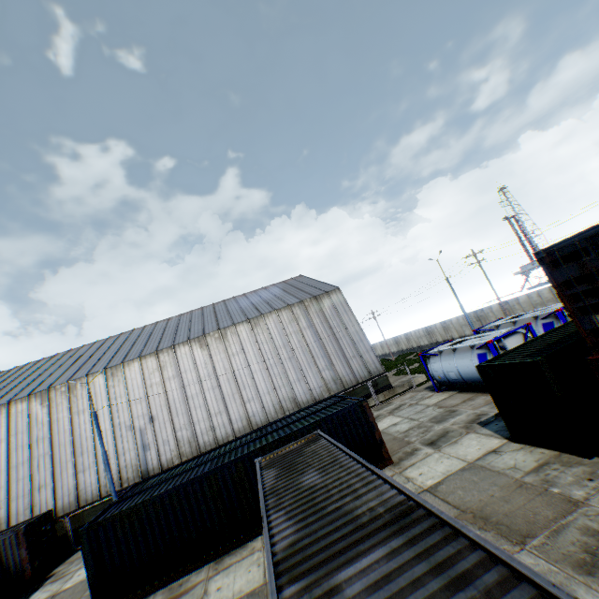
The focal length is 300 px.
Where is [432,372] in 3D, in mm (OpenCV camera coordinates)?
(9532, 5251, 21406)

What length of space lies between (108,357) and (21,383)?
810 centimetres

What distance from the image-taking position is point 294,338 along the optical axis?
28.8 m

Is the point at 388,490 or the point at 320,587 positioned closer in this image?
the point at 320,587

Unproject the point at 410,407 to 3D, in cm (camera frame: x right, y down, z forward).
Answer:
(771, 752, 2083)

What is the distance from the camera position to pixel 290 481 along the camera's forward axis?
305 inches

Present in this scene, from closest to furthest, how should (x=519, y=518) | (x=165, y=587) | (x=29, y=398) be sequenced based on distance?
(x=519, y=518), (x=165, y=587), (x=29, y=398)

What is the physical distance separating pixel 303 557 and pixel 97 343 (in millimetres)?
39792

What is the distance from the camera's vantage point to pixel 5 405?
24203mm

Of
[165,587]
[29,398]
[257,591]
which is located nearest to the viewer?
[257,591]

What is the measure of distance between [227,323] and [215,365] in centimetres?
455

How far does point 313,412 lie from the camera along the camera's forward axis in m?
15.8

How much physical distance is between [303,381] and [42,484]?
2080 centimetres

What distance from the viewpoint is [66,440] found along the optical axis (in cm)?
2339

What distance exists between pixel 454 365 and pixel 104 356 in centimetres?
3137

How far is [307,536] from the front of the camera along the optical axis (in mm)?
5043

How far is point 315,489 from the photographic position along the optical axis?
670 cm

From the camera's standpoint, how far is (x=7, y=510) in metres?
21.1

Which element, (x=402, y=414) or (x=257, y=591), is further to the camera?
(x=402, y=414)

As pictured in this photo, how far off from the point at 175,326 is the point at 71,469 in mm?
15439

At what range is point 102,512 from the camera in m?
12.5

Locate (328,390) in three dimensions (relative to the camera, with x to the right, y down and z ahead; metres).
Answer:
(2.63, 8.14, 26.70)

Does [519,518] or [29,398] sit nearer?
[519,518]
